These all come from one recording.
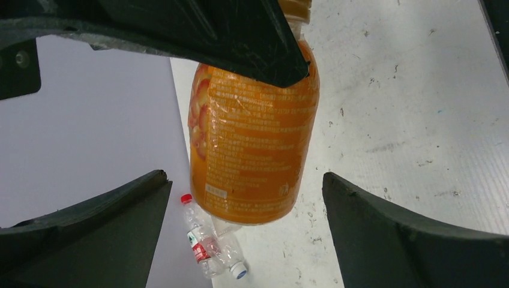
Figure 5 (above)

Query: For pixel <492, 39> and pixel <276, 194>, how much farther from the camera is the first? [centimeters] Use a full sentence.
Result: The depth gap between pixel <276, 194> and the farther pixel <492, 39> is 9.1 cm.
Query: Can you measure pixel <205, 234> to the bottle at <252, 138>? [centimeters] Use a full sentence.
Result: The straight-line distance between pixel <205, 234> and the bottle at <252, 138> is 61.0 cm.
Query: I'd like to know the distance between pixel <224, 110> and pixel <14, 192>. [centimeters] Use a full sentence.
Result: distance from pixel <224, 110> to pixel <14, 192> is roughly 66.0 cm
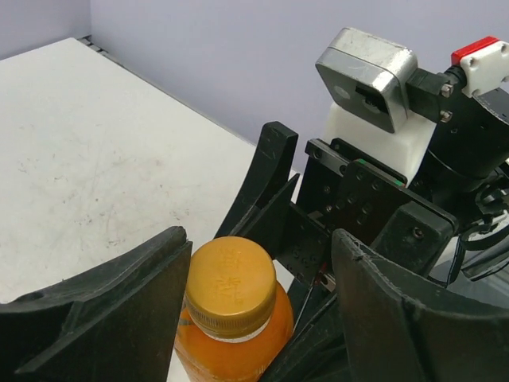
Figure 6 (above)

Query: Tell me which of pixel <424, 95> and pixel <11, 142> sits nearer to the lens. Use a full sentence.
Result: Out of pixel <424, 95> and pixel <11, 142>, closest to the camera is pixel <424, 95>.
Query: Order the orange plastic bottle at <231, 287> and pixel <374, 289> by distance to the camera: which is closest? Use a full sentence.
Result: For the orange plastic bottle at <231, 287> versus pixel <374, 289>, closer to the camera is pixel <374, 289>.
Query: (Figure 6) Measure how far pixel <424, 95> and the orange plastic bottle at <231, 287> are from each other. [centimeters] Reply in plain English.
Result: Straight-line distance, pixel <424, 95> to the orange plastic bottle at <231, 287>: 11.6 cm.
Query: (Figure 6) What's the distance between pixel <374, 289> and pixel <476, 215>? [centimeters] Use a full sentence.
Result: Going straight from pixel <374, 289> to pixel <476, 215> covers 21.6 cm.
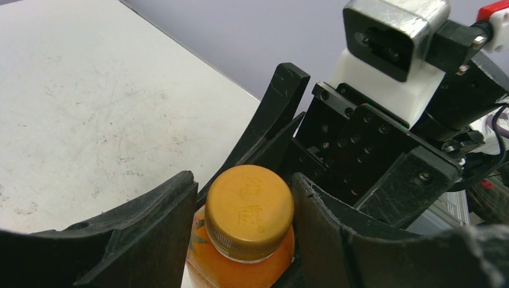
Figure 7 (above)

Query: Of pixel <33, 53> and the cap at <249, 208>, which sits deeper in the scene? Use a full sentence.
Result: Seen from the camera, of pixel <33, 53> and the cap at <249, 208> the further one is pixel <33, 53>.
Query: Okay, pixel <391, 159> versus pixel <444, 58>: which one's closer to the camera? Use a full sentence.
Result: Depth-wise, of pixel <391, 159> and pixel <444, 58>, the nearer is pixel <444, 58>.
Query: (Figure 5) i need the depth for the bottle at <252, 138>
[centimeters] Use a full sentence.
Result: Seen from the camera, the bottle at <252, 138> lies at a depth of 11.2 cm.
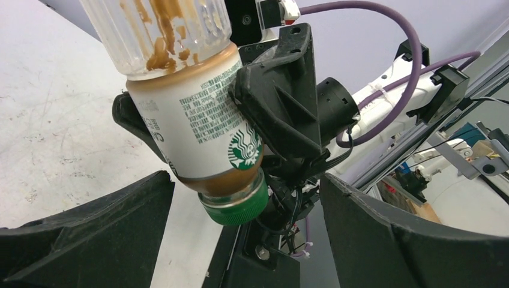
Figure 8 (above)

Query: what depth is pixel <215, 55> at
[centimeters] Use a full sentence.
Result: From where the picture was taken, pixel <215, 55> is about 9.8 cm away.
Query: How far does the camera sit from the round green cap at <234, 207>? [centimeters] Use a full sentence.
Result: In this image, the depth of the round green cap at <234, 207> is roughly 13.4 cm.
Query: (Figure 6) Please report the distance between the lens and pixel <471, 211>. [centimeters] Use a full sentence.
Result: The camera's distance to pixel <471, 211> comes out to 25.0 cm.
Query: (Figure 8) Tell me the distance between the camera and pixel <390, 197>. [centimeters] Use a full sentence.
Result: The z-distance from the camera to pixel <390, 197> is 129.2 cm.
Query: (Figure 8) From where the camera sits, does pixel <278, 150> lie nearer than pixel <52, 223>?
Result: no
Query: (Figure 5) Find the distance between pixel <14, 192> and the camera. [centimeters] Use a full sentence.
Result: The camera is separated from pixel <14, 192> by 53.9 cm.
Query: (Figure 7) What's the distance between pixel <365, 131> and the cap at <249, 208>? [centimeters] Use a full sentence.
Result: Measured in 3D, the distance from pixel <365, 131> to the cap at <249, 208> is 8.6 cm.
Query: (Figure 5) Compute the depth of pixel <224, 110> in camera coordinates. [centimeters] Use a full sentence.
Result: The depth of pixel <224, 110> is 11.1 cm.
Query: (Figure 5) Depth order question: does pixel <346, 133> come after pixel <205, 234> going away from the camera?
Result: no
